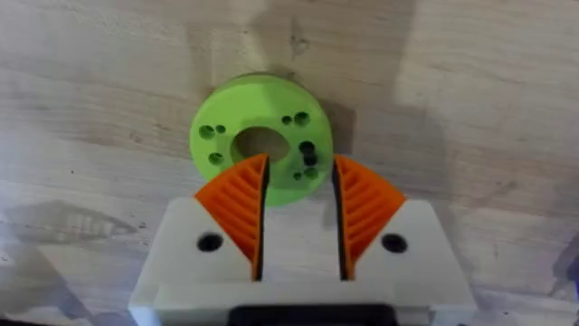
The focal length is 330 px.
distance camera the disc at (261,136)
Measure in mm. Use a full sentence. The disc at (261,136) sits 222 mm from the camera.
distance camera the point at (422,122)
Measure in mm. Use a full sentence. The point at (422,122) sits 210 mm from the camera.
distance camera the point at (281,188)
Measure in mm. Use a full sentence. The point at (281,188) sits 224 mm from the camera.
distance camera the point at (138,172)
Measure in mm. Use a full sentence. The point at (138,172) sits 240 mm from the camera.
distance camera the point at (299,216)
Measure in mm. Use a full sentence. The point at (299,216) sits 256 mm from the camera.
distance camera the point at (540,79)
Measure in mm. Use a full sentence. The point at (540,79) sits 193 mm from the camera.
